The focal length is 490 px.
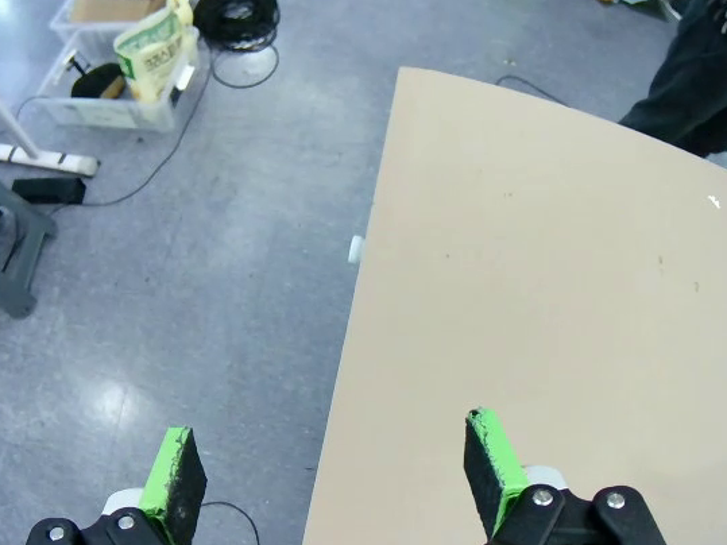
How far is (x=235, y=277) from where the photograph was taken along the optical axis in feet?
4.582

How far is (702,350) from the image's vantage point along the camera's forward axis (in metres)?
0.437

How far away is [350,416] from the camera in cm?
40.1

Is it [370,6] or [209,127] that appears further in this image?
[370,6]

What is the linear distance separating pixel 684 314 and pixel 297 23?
69.92 inches

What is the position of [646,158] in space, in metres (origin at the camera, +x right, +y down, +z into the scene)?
(0.344, -0.143, 0.517)

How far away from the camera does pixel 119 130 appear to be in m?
1.573

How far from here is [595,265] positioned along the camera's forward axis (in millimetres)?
462

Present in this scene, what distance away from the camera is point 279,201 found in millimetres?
1484

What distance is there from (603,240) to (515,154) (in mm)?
131

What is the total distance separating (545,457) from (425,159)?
310 millimetres

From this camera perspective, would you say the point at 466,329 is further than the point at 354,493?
Yes

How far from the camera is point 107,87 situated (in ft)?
5.025

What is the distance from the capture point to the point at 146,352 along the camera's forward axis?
1311mm

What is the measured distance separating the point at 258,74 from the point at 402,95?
1.332m

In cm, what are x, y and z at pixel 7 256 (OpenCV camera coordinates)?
(-126.0, -7.3, 141.3)

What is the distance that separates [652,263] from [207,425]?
1160mm

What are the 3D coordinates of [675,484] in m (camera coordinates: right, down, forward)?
(0.313, 0.206, 0.385)

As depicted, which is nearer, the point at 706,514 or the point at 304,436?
the point at 706,514

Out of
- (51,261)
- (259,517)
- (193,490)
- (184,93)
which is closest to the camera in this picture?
(193,490)

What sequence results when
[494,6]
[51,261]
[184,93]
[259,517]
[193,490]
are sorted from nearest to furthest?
1. [193,490]
2. [259,517]
3. [51,261]
4. [184,93]
5. [494,6]

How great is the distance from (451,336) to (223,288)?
107.1 cm

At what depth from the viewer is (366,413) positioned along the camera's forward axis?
403 millimetres
